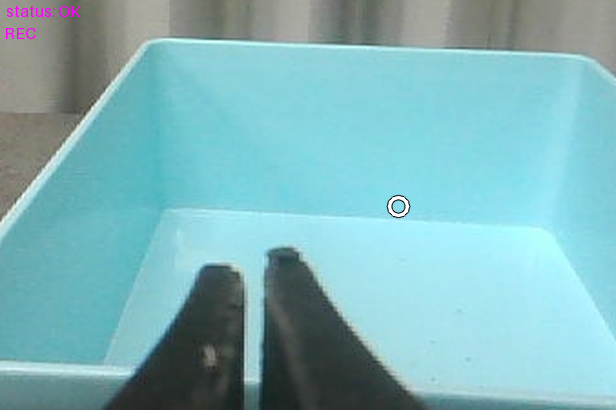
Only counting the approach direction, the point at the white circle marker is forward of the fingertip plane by thirty-four centimetres.
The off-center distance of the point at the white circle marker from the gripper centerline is nine centimetres right.
